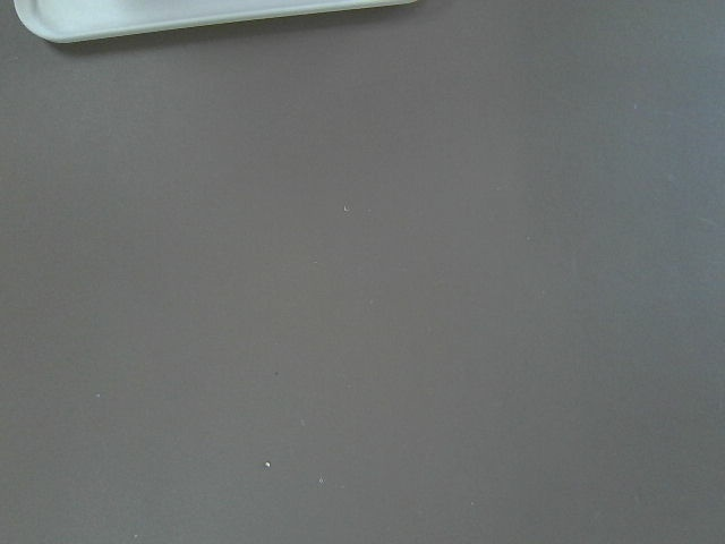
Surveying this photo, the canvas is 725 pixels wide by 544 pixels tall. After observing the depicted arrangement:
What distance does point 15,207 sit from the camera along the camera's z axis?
370mm

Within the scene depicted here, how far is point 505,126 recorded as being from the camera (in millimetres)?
361

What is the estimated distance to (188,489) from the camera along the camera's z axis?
356 mm

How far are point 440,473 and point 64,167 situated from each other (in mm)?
335

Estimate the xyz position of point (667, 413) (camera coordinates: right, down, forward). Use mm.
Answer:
(202, 91, 348)

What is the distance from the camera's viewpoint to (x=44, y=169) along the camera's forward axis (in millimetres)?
370

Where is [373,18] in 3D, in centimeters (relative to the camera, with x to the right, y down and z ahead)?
(0.7, -17.9, 36.8)

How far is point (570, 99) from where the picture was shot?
0.36 meters

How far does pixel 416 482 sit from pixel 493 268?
152 millimetres

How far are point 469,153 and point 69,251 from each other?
11.23 inches

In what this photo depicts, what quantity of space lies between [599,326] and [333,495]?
0.21 metres

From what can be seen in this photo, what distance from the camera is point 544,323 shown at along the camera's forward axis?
353mm

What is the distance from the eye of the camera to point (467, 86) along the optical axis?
0.36m

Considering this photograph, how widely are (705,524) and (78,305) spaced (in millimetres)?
446

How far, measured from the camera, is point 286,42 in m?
0.37

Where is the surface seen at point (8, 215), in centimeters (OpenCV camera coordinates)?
(-25.0, -4.2, 37.0)

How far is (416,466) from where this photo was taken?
1.154ft

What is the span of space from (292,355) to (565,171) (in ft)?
0.73
